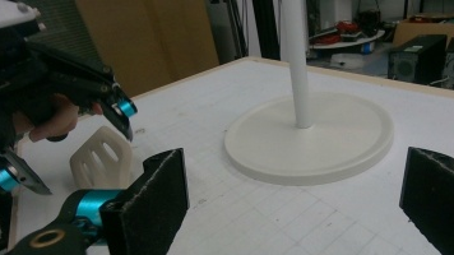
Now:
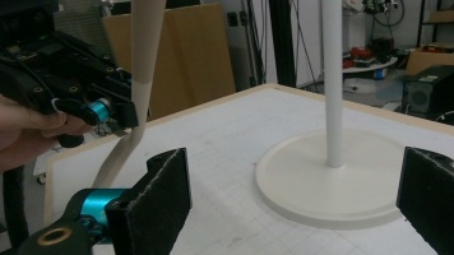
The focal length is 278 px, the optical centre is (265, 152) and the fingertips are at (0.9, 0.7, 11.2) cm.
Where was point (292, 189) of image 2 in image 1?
[260, 151]
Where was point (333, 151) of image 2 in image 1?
[301, 112]
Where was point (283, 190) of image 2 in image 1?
[251, 152]
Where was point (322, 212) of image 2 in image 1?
[288, 170]
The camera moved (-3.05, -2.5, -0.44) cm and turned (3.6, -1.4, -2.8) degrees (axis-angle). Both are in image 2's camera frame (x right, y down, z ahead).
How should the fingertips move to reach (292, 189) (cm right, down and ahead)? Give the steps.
In image 1: (260, 151)
Lens distortion: small
Corrected for the turn = (260, 151) rotated by (-3.6, 1.4, 2.8) degrees = (266, 168)
Parallax in x = 266 − 292 = -26 px
Pixels from centre = 266 − 265 = 1 px
Depth = (focal length × move right − pixels from centre × move ahead) / parallax = (278 × (-3.05) − 1 × (-0.44)) / (-26) = (-847.9 − (-0.44)) / (-26) = -847.46 / (-26) = 32.6 cm
Right of the camera = (x − centre x) × depth / focal length = (292 − 265) × 32.6 / 278 = 3.2 cm
Down from the camera = (y − centre y) × depth / focal length = (189 − 152) × 32.6 / 278 = 4.3 cm
From the fingertips = (right, down, depth) − fingertips = (3.2, 4.3, 32.6) − (0.9, 0.7, 11.2) = (2.3, 3.6, 21.4) cm
Between the fingers? no
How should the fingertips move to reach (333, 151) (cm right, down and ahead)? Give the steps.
In image 1: (301, 112)
Lens distortion: small
Corrected for the turn = (301, 112) rotated by (-3.6, 1.4, 2.8) degrees = (309, 132)
Parallax in x = 309 − 333 = -24 px
Pixels from centre = 309 − 265 = 44 px
Depth = (focal length × move right − pixels from centre × move ahead) / parallax = (278 × (-3.05) − 44 × (-0.44)) / (-24) = (-847.9 − (-19.36)) / (-24) = -828.54 / (-24) = 34.5 cm
Right of the camera = (x − centre x) × depth / focal length = (333 − 265) × 34.5 / 278 = 8.4 cm
Down from the camera = (y − centre y) × depth / focal length = (151 − 152) × 34.5 / 278 = -0.1 cm
From the fingertips = (right, down, depth) − fingertips = (8.4, -0.1, 34.5) − (0.9, 0.7, 11.2) = (7.5, -0.8, 23.3) cm
Between the fingers? no
